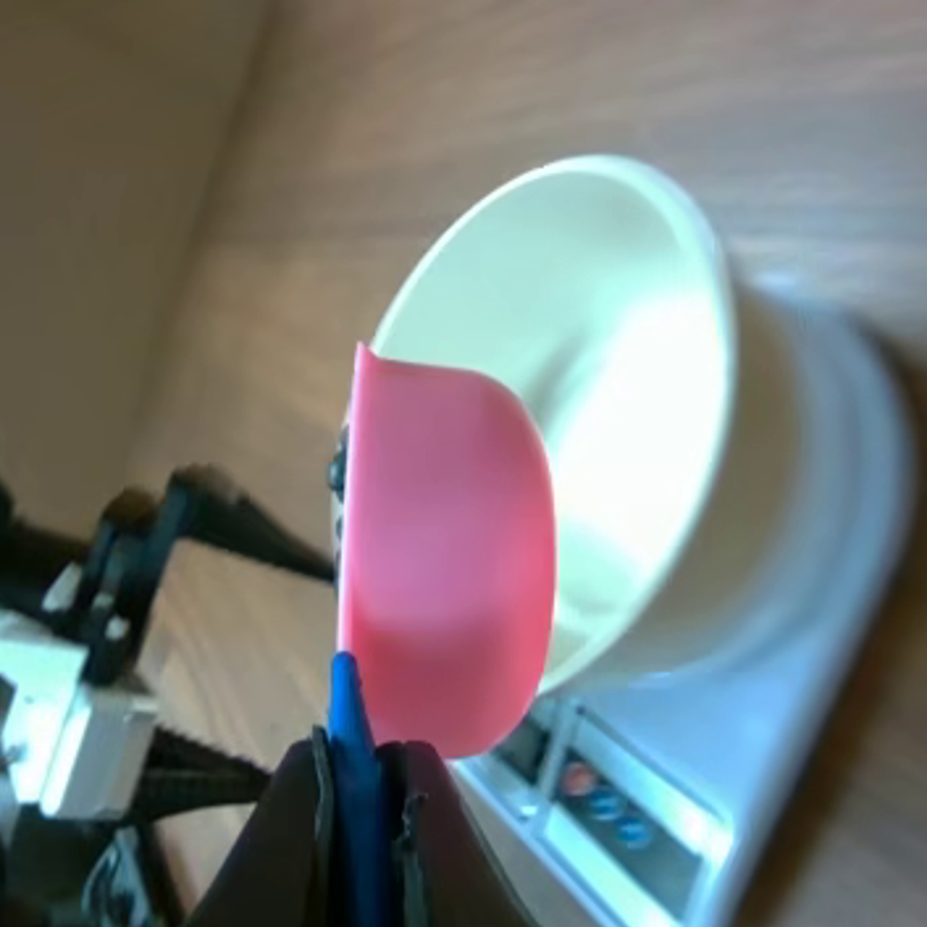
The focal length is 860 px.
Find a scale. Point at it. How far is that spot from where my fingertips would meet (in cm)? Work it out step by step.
Where the fingertips would meet: pixel (365, 783), depth: about 9.5 cm
Scale: pixel (634, 783), depth: about 28.2 cm
Forward = object depth - fingertip depth = 28.2 - 9.5 = 18.7 cm
Right of the fingertips: about 8.9 cm
Down from the fingertips: about 6.9 cm
Distance = sqrt(forward^2 + right^2 + down^2) = sqrt(18.7^2 + 8.9^2 + 6.9^2) = 21.8 cm
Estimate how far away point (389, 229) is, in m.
0.565
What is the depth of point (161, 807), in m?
0.325
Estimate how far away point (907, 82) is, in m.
0.278
